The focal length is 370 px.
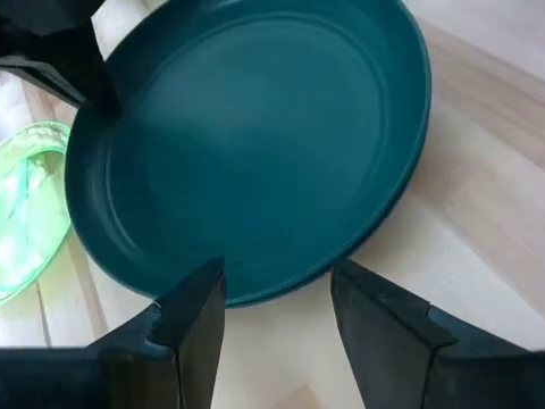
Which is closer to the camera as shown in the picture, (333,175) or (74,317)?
(333,175)

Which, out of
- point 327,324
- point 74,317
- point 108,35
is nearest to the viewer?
point 327,324

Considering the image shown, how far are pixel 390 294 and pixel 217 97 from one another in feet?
0.602

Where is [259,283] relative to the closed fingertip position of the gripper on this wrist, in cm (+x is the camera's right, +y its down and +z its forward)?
(-0.8, 1.4, 5.0)

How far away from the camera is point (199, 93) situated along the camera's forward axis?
0.236 meters

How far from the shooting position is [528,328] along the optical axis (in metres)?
0.142

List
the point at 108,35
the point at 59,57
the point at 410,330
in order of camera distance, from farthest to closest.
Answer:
the point at 108,35 > the point at 59,57 > the point at 410,330

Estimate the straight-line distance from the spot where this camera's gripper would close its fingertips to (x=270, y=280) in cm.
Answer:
5.4

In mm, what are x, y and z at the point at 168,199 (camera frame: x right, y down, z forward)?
(-62, -3, 214)

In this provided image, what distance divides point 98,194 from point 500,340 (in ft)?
0.690

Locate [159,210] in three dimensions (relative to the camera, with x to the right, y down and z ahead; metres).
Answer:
(-0.067, 0.004, 0.212)

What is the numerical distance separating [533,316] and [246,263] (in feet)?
0.384

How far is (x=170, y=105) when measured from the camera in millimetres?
239

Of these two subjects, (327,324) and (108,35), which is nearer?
(327,324)

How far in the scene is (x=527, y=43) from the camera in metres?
0.187

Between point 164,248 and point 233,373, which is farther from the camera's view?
point 164,248

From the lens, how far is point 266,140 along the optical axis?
209mm

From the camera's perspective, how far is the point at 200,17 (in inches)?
9.60

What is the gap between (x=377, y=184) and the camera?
0.171m

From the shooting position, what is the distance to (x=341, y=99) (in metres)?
0.200

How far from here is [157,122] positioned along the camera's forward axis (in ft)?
0.780

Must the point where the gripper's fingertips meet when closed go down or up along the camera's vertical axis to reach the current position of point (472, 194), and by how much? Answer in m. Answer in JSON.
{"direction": "up", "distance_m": 0.024}

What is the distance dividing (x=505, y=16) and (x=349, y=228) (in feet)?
0.463

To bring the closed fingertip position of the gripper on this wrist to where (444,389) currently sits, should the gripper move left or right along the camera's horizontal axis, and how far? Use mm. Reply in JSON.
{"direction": "right", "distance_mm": 24}

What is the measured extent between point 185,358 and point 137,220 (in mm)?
165

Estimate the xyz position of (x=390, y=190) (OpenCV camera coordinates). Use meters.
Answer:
(0.045, -0.005, 0.146)

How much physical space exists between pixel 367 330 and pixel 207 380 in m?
0.037
